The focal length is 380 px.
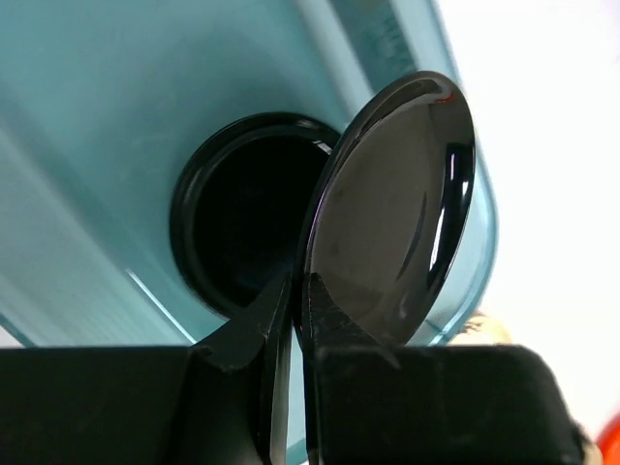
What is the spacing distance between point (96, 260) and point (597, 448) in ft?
2.198

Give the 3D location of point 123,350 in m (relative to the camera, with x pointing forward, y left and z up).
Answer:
(0.034, 0.017, -0.010)

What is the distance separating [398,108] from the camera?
0.500 ft

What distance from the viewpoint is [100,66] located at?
0.214 m

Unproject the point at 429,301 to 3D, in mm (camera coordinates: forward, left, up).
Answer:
(225, -69, -38)

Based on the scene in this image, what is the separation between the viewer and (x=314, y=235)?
12.9 centimetres

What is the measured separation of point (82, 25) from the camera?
207 millimetres

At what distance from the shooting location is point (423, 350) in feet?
0.110

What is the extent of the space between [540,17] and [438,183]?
10.19 inches

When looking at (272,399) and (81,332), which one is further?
(81,332)

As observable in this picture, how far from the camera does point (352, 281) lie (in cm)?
17.4

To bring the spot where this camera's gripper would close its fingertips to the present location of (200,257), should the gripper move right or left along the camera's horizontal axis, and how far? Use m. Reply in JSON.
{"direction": "left", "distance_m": 0.065}

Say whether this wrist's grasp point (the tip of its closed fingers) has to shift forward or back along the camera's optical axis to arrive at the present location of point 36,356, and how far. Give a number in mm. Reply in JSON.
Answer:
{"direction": "back", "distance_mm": 116}

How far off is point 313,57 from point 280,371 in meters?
0.225

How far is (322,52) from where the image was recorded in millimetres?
253

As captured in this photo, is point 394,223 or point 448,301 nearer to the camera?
point 394,223

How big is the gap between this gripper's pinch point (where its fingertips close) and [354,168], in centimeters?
4.9

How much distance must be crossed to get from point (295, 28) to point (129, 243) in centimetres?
17.7

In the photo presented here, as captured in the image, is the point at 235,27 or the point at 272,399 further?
the point at 235,27

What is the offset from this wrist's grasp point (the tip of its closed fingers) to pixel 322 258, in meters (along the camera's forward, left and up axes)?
(0.004, -0.010, 0.008)

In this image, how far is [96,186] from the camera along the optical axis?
0.225 metres

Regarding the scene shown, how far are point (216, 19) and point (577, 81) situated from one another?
13.99 inches

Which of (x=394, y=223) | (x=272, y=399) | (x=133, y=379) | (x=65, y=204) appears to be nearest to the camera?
(x=133, y=379)

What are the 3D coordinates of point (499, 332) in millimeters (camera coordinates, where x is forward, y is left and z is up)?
(398, -198, -100)

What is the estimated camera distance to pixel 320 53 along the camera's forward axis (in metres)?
0.254

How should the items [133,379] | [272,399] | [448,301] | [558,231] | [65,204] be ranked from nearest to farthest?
[133,379]
[272,399]
[65,204]
[448,301]
[558,231]

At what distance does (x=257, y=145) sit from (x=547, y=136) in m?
0.304
